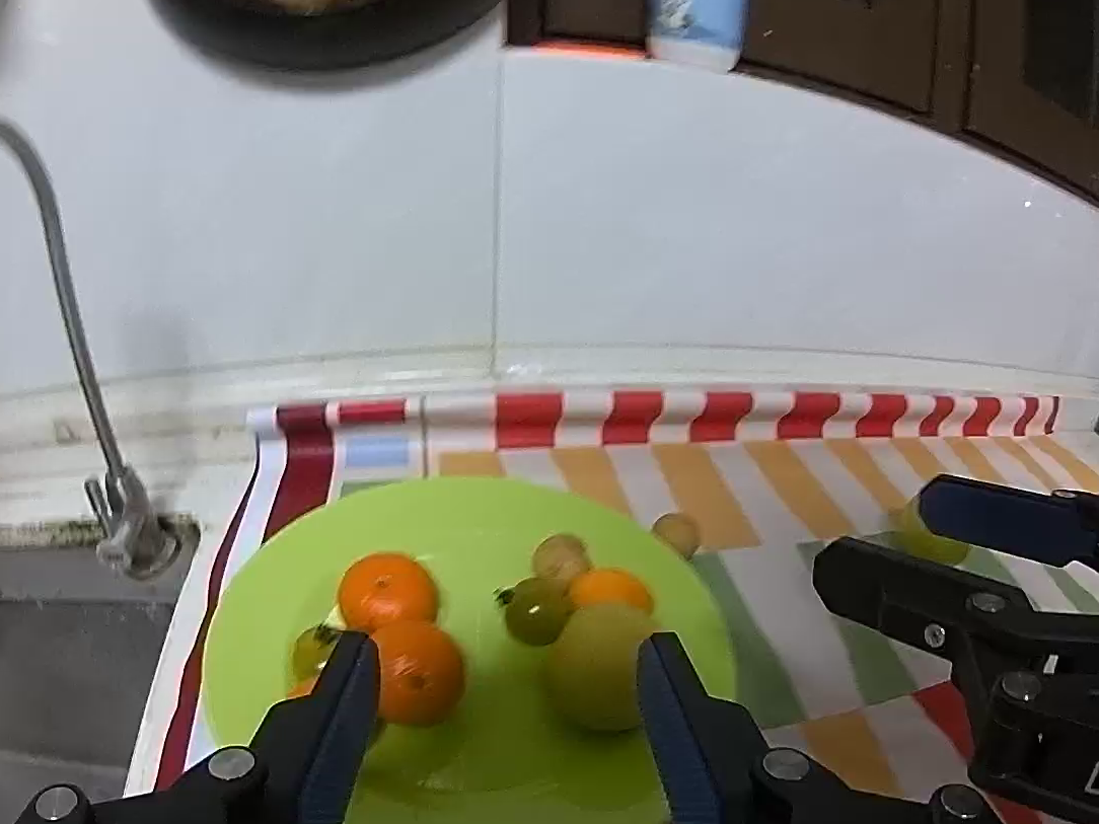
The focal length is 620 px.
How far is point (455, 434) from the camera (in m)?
0.401
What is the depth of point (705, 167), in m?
0.333
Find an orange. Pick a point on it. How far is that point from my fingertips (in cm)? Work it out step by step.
Where the fingertips would meet: pixel (506, 650), depth ≈ 13.1 cm
Orange: pixel (422, 666), depth ≈ 21.3 cm
Ahead = object depth − fingertip depth = 21.3 − 13.1 = 8.2 cm
Right of the fingertips ≈ -3.0 cm
Down from the fingertips ≈ 2.8 cm
Straight-line distance = √(ahead² + right² + down²) = √(8.2² + (-3.0)² + 2.8²) = 9.2 cm
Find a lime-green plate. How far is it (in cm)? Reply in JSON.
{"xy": [501, 799], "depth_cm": 20.1}
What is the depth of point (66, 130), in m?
0.257
